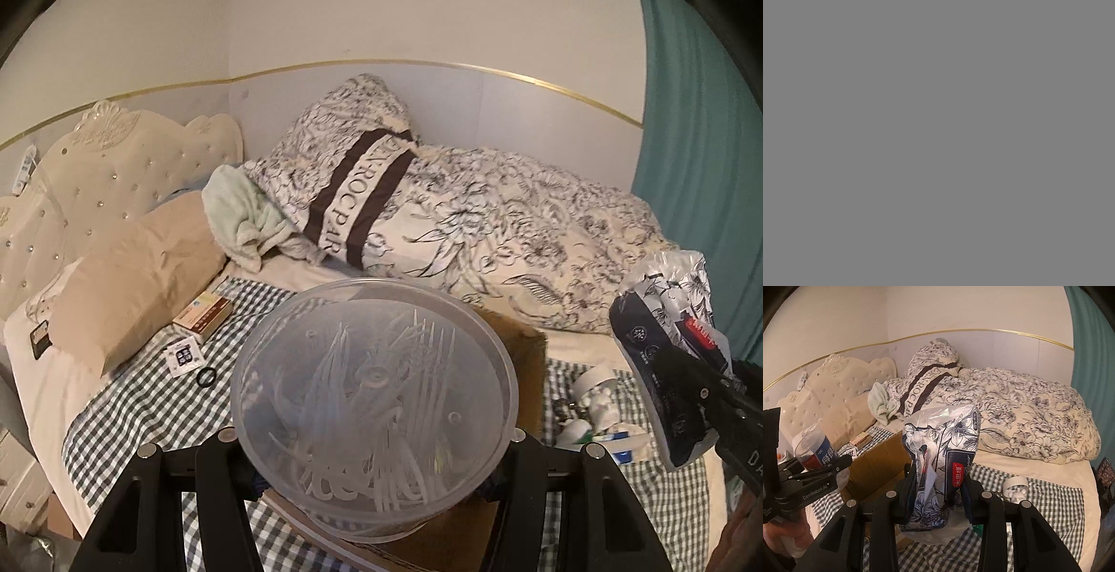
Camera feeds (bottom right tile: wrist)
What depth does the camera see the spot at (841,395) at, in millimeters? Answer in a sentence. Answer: The spot at (841,395) appears at a camera distance of 1092 mm.
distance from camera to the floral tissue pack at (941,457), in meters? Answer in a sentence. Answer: The floral tissue pack at (941,457) is at a depth of 0.094 m.
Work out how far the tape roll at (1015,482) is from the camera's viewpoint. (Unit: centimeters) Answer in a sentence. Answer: The camera is separated from the tape roll at (1015,482) by 31.3 cm.
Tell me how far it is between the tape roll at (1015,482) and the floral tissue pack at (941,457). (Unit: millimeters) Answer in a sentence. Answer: A string stretched from the tape roll at (1015,482) to the floral tissue pack at (941,457) would measure 323 mm.
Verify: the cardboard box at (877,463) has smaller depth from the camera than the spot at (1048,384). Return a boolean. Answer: true
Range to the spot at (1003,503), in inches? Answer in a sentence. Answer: The distance from the camera to the spot at (1003,503) is 2.6 in.
